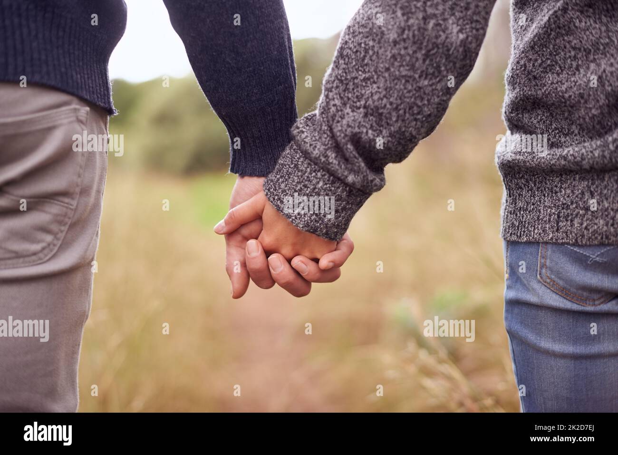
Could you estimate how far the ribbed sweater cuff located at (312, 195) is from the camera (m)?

0.860 metres

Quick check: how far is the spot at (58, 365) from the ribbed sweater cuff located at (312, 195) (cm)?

29.8 centimetres

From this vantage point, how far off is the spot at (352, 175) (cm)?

83.9 centimetres

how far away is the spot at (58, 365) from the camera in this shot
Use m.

0.787 metres

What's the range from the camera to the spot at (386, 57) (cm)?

80.0 centimetres

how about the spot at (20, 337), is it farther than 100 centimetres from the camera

no

